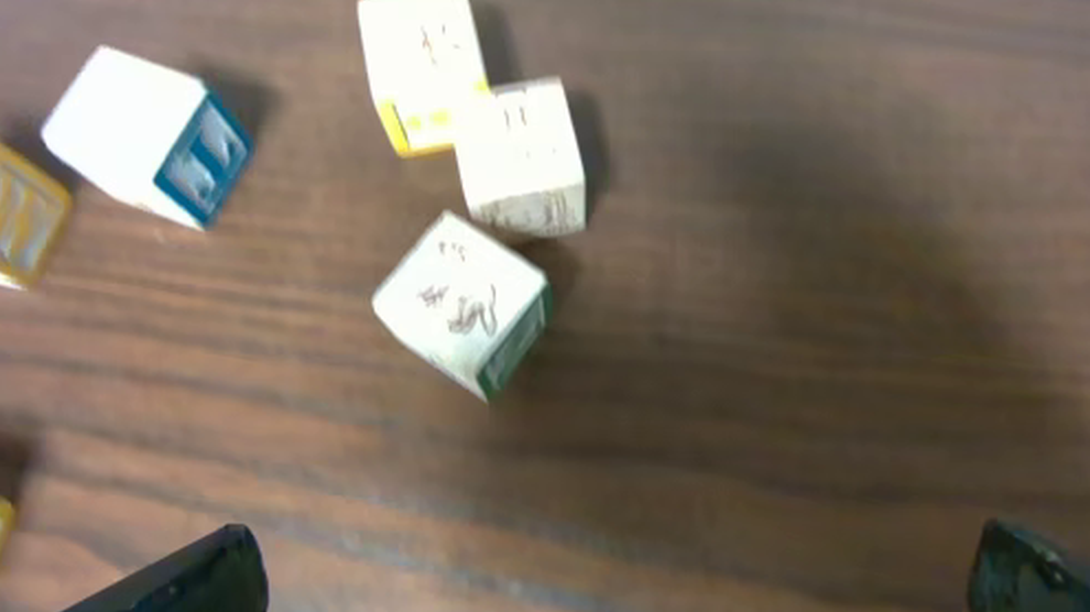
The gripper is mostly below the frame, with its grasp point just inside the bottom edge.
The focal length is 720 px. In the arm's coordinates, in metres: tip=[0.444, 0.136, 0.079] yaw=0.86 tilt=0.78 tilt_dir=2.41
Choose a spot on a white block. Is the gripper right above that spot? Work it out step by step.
White block: pixel (461, 304)
Spot straight below the gripper: (593, 587)
Offset right in the image ≈ -0.033 m
Offset up in the image ≈ 0.061 m
Image right, in the arm's axes = (cos(yaw), sin(yaw)) = (cos(0.86), sin(0.86)) = (0.652, 0.758)
Image up, in the arm's axes = (-sin(yaw), cos(yaw)) = (-0.758, 0.652)
Move = offset right × image right + offset up × image up = -0.033 × (0.652, 0.758) + 0.061 × (-0.758, 0.652) = (-0.068, 0.015) m
Goal = tip + move = (0.444, 0.136) + (-0.068, 0.015) = (0.376, 0.151) m
Length of the move = √((-0.068)² + 0.015²) = 0.070 m
Lined up (within 0.02 m)? 0.070 ≥ 0.02, so no
